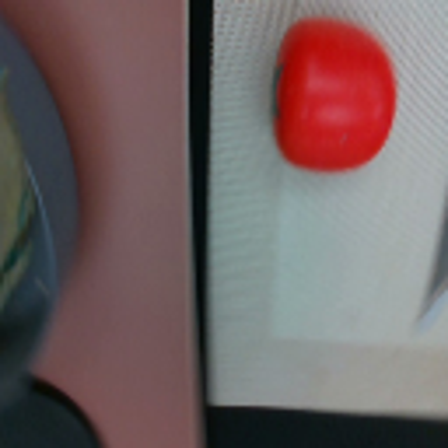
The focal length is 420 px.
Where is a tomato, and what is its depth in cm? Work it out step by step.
Position in the image: (334, 92)
Endpoints: (278, 94), (393, 94)
Apparent size = 393 - 278 = 115 px
True size ≈ 5.2 cm
Distance = focal length * true size / apparent size = 420 * 5.2 / 115 = 19.0 cm
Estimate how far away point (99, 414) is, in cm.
25.1
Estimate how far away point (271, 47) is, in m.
0.213
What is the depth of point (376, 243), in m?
0.251
